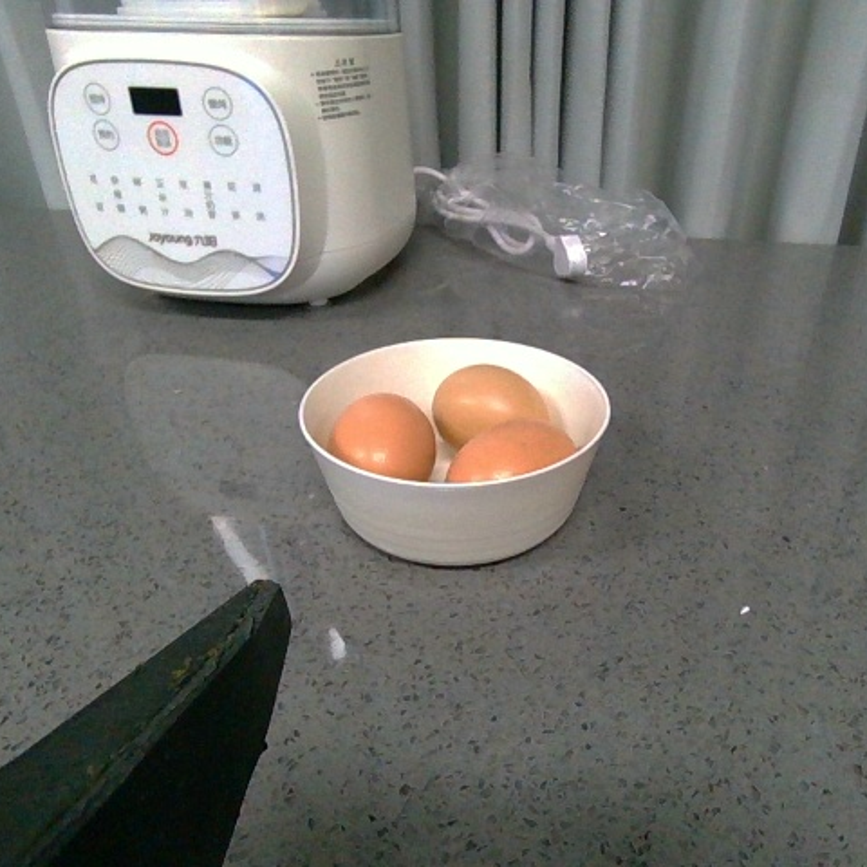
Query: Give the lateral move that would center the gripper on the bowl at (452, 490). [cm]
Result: left 2.7 centimeters
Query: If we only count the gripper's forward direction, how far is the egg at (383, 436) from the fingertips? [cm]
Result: around 16.3 centimeters
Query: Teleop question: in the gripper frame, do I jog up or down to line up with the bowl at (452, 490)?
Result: down
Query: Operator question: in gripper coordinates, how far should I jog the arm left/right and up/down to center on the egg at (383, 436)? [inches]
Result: left 2.2 inches, then down 2.6 inches
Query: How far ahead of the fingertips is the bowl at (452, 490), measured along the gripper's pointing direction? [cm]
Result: around 11.9 centimeters
